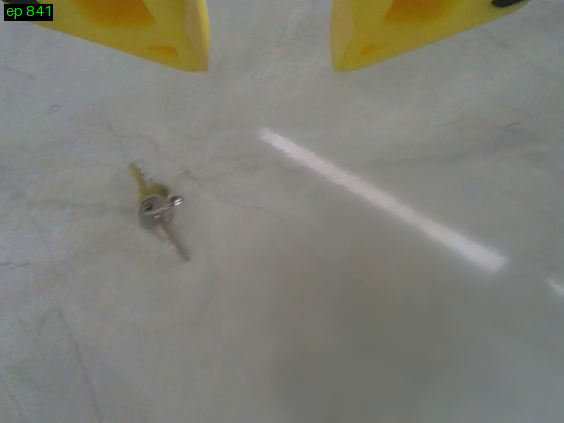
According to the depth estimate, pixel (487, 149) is 0.14 m from the camera.
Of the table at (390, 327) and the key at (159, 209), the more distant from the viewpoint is the key.
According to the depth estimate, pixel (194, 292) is 0.13 m from the camera.
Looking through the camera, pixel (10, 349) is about 0.14 m away.
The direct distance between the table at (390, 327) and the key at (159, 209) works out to 0.09 m.
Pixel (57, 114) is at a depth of 0.19 m.
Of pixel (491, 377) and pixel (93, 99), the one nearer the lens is pixel (491, 377).
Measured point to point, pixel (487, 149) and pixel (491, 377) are 0.07 m apart.
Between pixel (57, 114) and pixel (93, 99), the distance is 0.02 m.
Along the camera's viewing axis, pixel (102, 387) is 0.12 m out.
